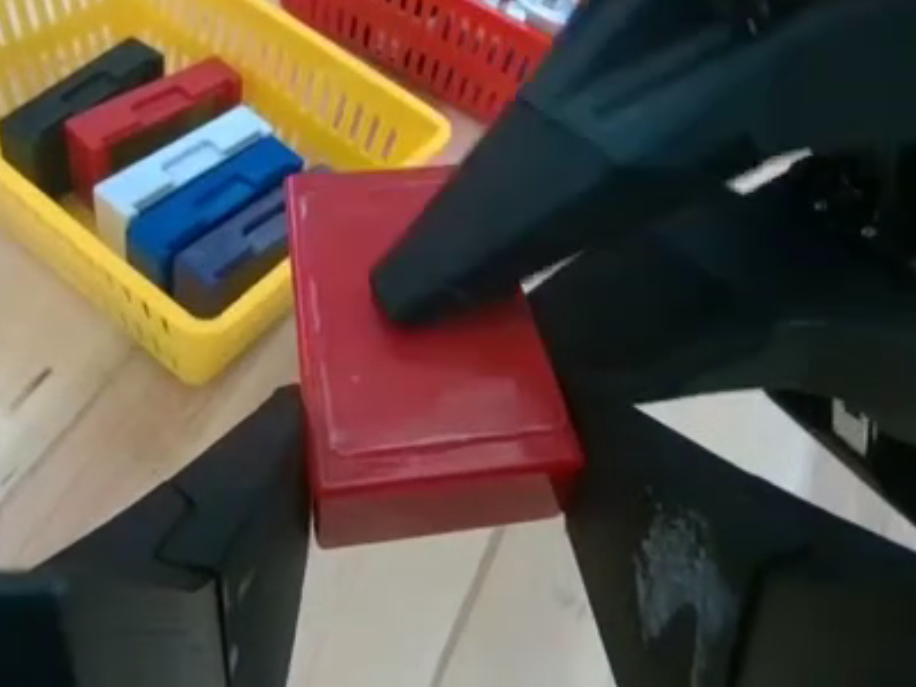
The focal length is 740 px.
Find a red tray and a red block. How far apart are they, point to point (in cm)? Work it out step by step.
Red tray: pixel (397, 14), depth ~ 30.9 cm
Red block: pixel (443, 438), depth ~ 9.2 cm
Difference in the image plane ~ 13.1 cm
Depth difference = 30.9 - 9.2 = 21.7 cm
Total distance = sqrt(difference in the image plane**2 + depth difference**2) = sqrt(13.1**2 + 21.7**2) = 25.3 cm
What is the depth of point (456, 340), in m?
0.102
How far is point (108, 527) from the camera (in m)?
0.065
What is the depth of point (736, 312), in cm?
11.3
